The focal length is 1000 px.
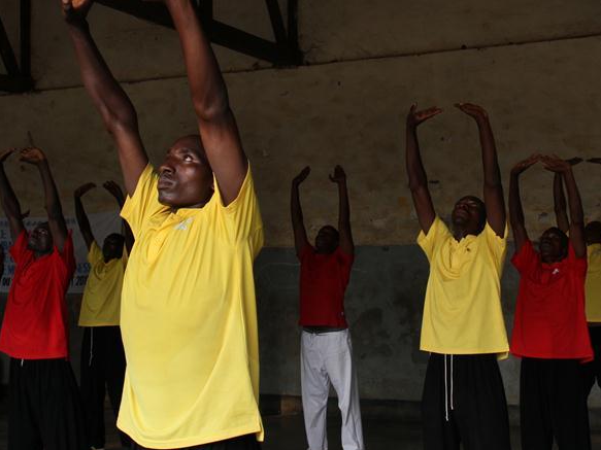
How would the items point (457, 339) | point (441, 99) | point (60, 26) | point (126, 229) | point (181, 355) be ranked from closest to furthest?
point (181, 355), point (457, 339), point (126, 229), point (441, 99), point (60, 26)

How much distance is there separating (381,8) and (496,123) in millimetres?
1520

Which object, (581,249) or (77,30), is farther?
(581,249)

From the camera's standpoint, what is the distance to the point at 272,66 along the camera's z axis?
9553 mm

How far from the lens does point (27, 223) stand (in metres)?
10.7

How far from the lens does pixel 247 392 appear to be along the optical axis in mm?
2569

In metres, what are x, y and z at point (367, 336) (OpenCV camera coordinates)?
(0.61, 1.01, 9.14)

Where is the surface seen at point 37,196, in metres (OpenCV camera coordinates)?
(-2.80, -0.31, 10.63)

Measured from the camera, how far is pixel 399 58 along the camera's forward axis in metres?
9.03

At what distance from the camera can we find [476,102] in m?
8.73

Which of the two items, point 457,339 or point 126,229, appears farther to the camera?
point 126,229

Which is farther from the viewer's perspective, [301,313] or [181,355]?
[301,313]

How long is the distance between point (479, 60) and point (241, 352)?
6611 millimetres

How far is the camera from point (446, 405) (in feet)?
16.1

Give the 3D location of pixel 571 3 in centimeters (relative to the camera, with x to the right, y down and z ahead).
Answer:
(228, -187, 840)

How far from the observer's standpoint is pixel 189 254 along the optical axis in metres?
2.58

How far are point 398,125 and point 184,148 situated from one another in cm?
646

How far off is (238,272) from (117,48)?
8.13 m

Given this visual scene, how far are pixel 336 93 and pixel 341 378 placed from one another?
3085 millimetres

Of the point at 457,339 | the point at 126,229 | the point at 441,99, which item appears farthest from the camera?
the point at 441,99

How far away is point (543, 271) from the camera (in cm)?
551

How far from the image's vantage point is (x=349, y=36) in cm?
923

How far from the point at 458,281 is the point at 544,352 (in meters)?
0.75
